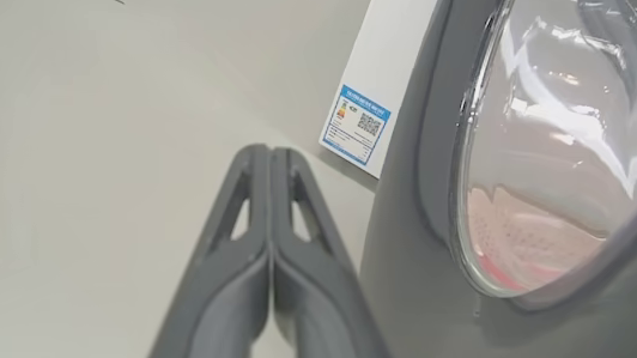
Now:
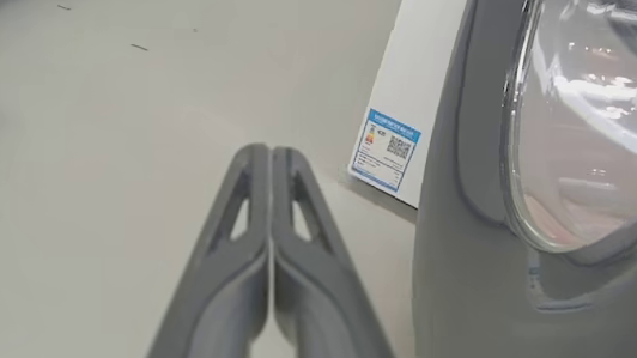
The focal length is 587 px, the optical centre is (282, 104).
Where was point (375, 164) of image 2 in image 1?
[345, 138]
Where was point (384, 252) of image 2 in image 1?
[348, 222]
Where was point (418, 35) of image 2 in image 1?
[393, 14]
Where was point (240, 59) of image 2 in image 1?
[219, 18]
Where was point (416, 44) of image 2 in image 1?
[391, 23]
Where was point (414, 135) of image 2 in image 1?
[384, 114]
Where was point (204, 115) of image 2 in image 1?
[178, 77]
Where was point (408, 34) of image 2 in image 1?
[384, 12]
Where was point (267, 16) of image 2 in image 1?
out of view
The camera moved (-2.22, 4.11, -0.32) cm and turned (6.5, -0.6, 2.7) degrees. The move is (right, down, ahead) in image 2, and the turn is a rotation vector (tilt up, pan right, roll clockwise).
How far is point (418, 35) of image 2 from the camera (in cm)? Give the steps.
In image 1: (393, 14)
Lens distortion: small
Corrected for the turn = (393, 14) rotated by (-6.5, 0.6, -2.7) degrees = (395, 76)
Parallax in y = 76 − 35 = 41 px
Pixels from centre = 76 − 104 = -28 px
Depth = (focal length × move down − pixels from centre × move ahead) / parallax = (587 × 4.11 − (-28) × (-0.32)) / 41 = (2412.57 − 8.96) / 41 = 2403.61 / 41 = 58.6 cm
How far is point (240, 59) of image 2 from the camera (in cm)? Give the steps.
In image 1: (219, 18)
Lens distortion: small
Corrected for the turn = (219, 18) rotated by (-6.5, 0.6, -2.7) degrees = (223, 88)
Parallax in y = 88 − 59 = 29 px
Pixels from centre = 88 − 104 = -16 px
Depth = (focal length × move down − pixels from centre × move ahead) / parallax = (587 × 4.11 − (-16) × (-0.32)) / 29 = (2412.57 − 5.12) / 29 = 2407.45 / 29 = 83.0 cm
